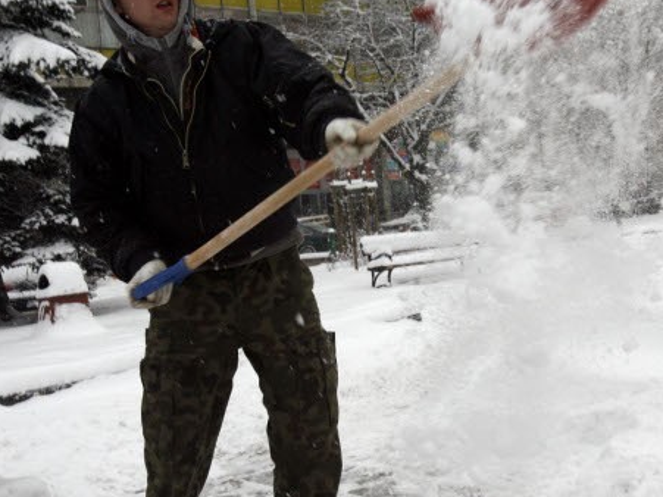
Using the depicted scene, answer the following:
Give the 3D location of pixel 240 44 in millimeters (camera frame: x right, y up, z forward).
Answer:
(-283, 640, 2664)

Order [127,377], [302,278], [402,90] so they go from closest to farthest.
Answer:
[302,278]
[127,377]
[402,90]

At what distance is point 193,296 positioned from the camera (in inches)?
101

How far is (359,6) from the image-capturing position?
24.9 m

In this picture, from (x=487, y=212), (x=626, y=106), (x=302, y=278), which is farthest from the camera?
(x=626, y=106)

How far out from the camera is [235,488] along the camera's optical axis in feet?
13.2

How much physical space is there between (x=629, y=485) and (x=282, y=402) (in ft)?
4.42

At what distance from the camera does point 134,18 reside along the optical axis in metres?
2.58

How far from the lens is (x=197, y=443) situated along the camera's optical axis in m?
2.59

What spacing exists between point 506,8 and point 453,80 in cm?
60

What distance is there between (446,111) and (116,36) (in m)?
20.1

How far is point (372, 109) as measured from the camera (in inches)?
930

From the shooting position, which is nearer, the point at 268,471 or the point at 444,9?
the point at 444,9

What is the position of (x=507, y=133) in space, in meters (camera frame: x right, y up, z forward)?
(1.57, 1.02, 7.33)

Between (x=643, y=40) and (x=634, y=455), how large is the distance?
20023mm

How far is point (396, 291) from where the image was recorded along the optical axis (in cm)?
1166

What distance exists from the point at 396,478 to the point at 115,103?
2.11 meters

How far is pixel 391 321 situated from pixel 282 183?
5.33m

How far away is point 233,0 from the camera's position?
3529 cm

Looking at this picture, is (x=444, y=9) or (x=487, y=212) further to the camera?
(x=487, y=212)

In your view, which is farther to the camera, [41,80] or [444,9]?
[41,80]

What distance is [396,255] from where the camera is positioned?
14.6 meters

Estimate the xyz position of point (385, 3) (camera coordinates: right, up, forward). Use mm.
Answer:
(1588, 7133, 24256)
